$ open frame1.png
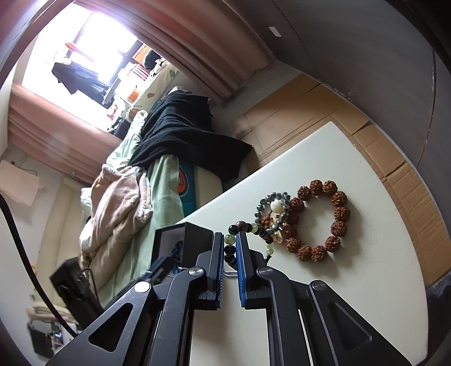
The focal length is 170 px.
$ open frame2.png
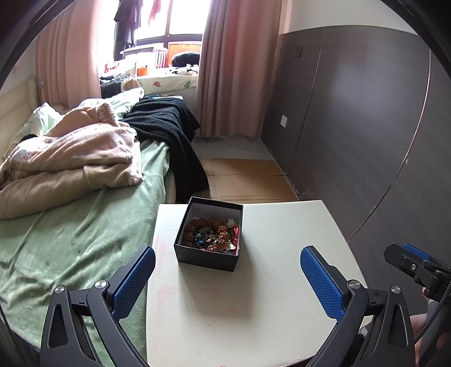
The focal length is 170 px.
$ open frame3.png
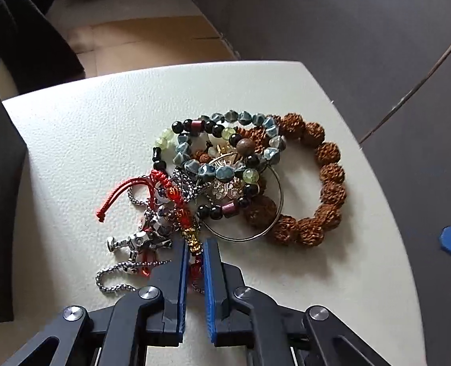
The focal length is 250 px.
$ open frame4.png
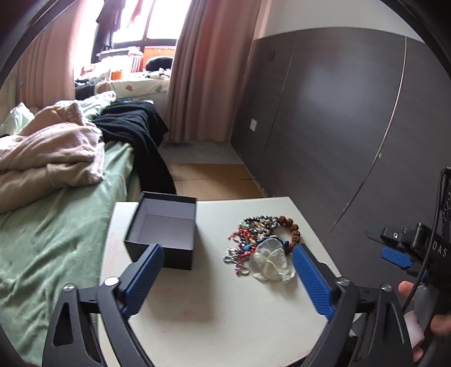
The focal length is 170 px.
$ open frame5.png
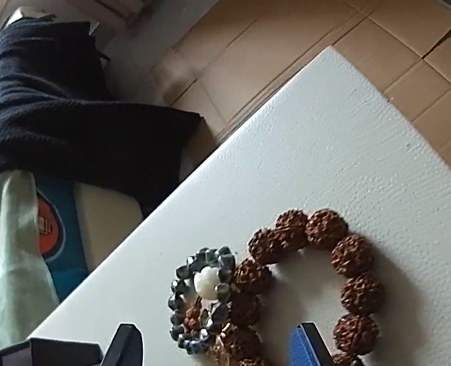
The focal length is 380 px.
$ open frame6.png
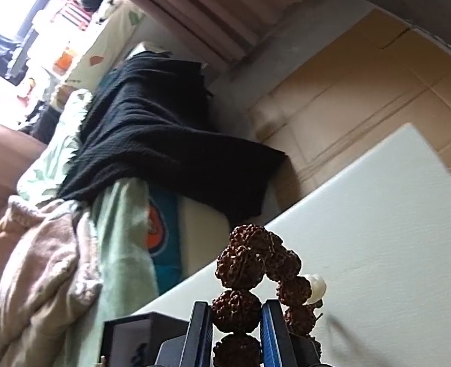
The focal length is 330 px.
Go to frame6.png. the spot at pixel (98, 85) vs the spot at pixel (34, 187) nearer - The spot at pixel (34, 187)
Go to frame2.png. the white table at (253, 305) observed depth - 9.5 in
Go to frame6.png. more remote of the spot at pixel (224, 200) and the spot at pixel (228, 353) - The spot at pixel (224, 200)
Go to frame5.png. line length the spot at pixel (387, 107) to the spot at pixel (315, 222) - 2.8 in
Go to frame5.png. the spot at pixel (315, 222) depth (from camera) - 6.5 in
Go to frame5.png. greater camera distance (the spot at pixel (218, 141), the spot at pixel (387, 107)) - The spot at pixel (218, 141)
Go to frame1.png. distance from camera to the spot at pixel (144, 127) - 40.5 in
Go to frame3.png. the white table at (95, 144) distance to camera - 5.4 in
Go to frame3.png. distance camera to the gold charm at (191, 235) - 4.7 in
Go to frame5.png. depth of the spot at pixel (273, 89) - 33.5 in
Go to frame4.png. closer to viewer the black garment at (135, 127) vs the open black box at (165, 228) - The open black box
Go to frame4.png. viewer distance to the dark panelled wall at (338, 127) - 23.5 in
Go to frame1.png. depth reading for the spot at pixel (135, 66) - 59.1 in
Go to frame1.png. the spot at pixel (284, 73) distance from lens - 41.1 in
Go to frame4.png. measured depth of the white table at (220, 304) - 8.6 in
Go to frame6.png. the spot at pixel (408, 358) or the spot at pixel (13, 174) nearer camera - The spot at pixel (408, 358)
